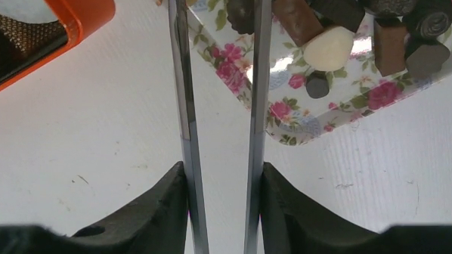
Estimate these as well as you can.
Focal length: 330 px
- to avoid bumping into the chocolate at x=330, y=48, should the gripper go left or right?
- Left
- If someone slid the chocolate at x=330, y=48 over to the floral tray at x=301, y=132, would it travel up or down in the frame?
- Down
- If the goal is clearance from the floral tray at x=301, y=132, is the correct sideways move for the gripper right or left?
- Left
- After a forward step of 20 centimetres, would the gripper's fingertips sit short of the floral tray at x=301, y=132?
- No
